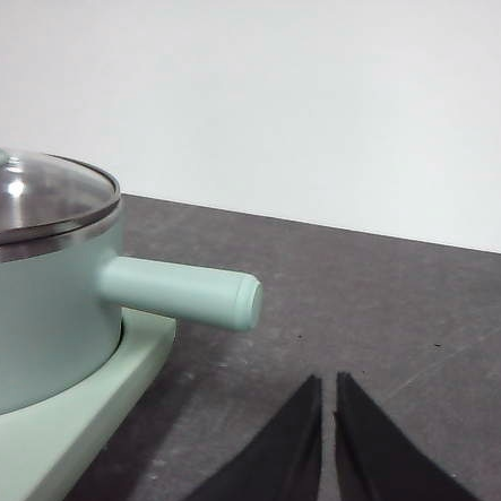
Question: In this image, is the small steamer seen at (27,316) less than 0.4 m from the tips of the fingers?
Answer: yes

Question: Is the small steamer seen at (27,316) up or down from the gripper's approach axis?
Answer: For pointing at the small steamer seen at (27,316), the required vertical shift in the tool frame is down.

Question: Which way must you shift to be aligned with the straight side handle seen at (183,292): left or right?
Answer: For the straight side handle seen at (183,292), it's left.

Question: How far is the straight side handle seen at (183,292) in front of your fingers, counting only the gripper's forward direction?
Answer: 136 mm or so.

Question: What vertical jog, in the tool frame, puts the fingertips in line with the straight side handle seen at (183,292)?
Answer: The up/down offset of the straight side handle seen at (183,292) from the tool axis, in the end effector's frame, is 33 mm down.

